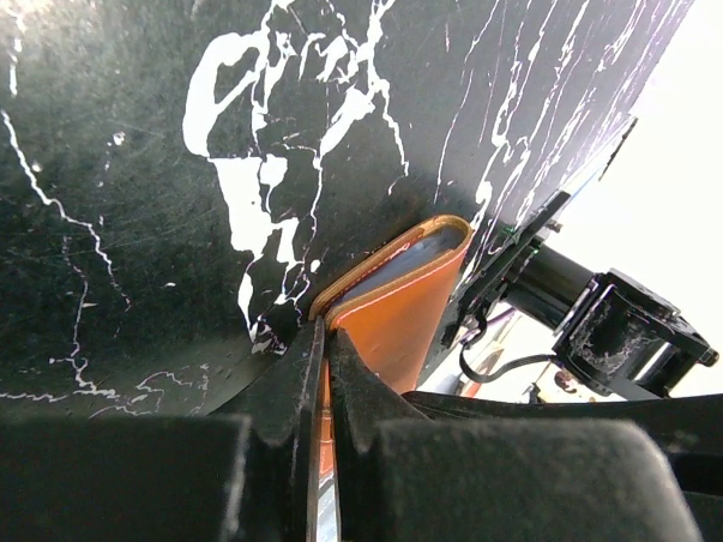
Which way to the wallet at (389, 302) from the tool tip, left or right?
Right, that's it.
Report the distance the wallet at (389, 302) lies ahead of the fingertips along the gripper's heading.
Roughly 1.1 centimetres.
